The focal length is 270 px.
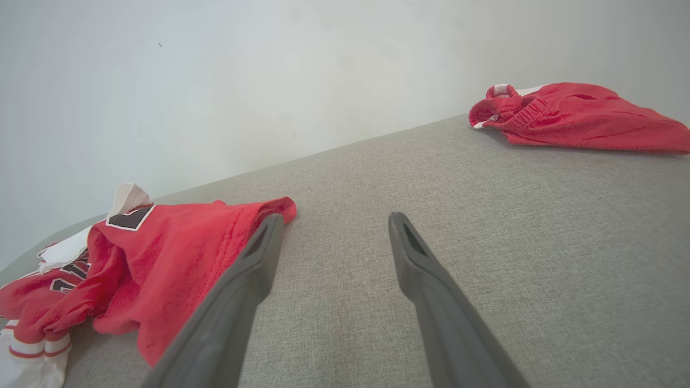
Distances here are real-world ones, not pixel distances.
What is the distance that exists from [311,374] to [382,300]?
0.216 feet

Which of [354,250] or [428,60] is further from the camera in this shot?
[428,60]

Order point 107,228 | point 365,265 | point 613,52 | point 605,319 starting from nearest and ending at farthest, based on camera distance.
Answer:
1. point 605,319
2. point 365,265
3. point 107,228
4. point 613,52

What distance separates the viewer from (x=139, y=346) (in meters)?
0.168

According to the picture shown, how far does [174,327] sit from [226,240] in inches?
2.68

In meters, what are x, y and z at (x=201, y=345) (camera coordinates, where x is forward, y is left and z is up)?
(0.059, 0.033, -0.030)

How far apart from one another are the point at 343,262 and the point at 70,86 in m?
0.745

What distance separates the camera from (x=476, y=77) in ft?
1.800

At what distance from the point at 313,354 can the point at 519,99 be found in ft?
1.083

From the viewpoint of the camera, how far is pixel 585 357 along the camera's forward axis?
13.2 centimetres

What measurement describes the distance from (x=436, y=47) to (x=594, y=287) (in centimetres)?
52.3

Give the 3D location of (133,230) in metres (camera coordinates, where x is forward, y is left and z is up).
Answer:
(0.245, 0.203, -0.016)

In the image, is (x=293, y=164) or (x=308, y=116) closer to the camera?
(x=293, y=164)

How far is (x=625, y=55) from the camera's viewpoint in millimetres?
523

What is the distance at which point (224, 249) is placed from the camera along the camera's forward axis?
0.203 m

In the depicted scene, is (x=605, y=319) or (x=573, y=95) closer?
(x=605, y=319)

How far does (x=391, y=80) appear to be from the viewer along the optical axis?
1.804 feet

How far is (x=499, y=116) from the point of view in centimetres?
33.7

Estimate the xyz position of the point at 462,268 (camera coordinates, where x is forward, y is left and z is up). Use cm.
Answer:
(19.0, -8.3, -3.9)

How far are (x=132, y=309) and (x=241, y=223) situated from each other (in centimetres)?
9.5

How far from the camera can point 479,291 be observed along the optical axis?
0.175 meters

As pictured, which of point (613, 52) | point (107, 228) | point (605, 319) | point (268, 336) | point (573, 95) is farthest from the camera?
point (613, 52)

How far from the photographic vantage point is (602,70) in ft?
1.772
